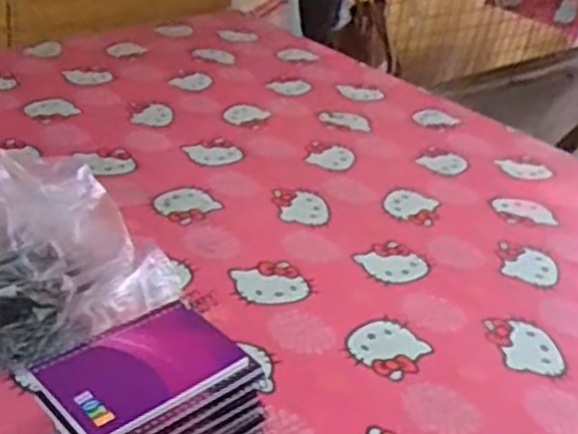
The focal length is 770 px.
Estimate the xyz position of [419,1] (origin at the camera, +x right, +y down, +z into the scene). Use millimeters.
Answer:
(369, -613, 2216)

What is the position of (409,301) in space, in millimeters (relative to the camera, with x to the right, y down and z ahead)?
(127, 90, 827)

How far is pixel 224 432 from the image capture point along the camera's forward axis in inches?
21.93

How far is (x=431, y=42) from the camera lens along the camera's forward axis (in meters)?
2.40

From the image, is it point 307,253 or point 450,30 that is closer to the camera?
point 307,253

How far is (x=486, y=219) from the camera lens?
3.354 ft

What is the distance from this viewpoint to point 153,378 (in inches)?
20.25

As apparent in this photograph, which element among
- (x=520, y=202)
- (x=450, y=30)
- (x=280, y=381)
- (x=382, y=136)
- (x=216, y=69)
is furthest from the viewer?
(x=450, y=30)

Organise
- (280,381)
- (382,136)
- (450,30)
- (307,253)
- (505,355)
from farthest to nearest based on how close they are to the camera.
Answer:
(450,30) > (382,136) > (307,253) > (505,355) > (280,381)

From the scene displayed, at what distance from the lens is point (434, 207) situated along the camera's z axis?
1011mm

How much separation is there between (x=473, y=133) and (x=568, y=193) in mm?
190

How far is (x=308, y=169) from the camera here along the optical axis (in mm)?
1060

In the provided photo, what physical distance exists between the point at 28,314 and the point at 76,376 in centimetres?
18.9

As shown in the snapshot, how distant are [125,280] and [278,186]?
0.36 metres

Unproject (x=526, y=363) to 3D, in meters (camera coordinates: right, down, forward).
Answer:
(0.231, 0.143, 0.765)

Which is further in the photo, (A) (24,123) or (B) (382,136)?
(B) (382,136)

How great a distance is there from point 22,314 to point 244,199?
37.0cm

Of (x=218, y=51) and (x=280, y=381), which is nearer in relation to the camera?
(x=280, y=381)

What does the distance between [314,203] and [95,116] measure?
0.41 m

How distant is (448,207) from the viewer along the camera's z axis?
3.359 feet

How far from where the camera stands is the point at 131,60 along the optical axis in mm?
1337

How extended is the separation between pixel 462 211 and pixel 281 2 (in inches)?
36.22

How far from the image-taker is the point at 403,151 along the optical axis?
1.14 m
